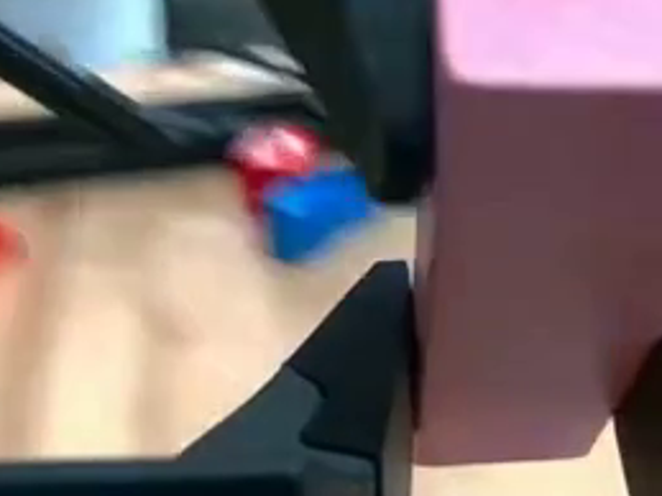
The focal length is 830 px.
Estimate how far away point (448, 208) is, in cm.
6.3
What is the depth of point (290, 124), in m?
0.528
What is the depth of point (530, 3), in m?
0.057
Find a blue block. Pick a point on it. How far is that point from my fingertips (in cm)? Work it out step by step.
Where the fingertips would meet: pixel (512, 291), depth: about 10.9 cm
Blue block: pixel (315, 205), depth: about 42.4 cm
Forward = object depth - fingertip depth = 42.4 - 10.9 = 31.5 cm
Right of the fingertips: about -7.0 cm
Down from the fingertips: about 1.0 cm
Straight-line distance = sqrt(forward^2 + right^2 + down^2) = sqrt(31.5^2 + (-7.0)^2 + 1.0^2) = 32.3 cm
